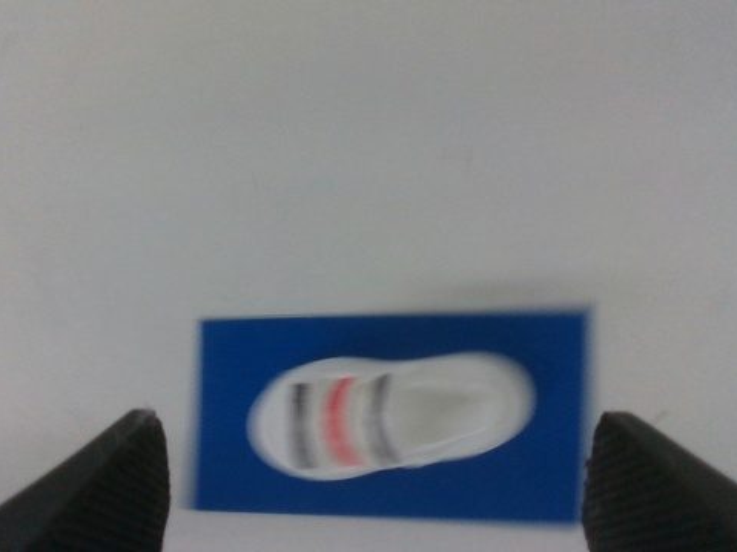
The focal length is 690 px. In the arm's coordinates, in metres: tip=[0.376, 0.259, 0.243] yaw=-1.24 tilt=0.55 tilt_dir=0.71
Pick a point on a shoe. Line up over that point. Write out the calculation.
Shoe: pixel (353, 416)
Spot straight below the gripper: (452, 420)
Error right in the picture ~ -0.045 m
Error up in the picture ~ 0.002 m
Picture right, in the arm's axes = (cos(yaw), sin(yaw)) = (cos(-1.24), sin(-1.24)) = (0.325, -0.946)
Picture up, in the arm's axes = (-sin(yaw), cos(yaw)) = (0.946, 0.325)
Move = error right * picture right + error up * picture up = -0.045 * (0.325, -0.946) + 0.002 * (0.946, 0.325) = (-0.013, 0.043) m
New position = tip + move = (0.376, 0.259) + (-0.013, 0.043) = (0.363, 0.302) m
Length of the move = sqrt((-0.013)**2 + 0.043**2) = 0.045 m
Already lined up (within 0.02 m)? 0.045 >= 0.02, so no
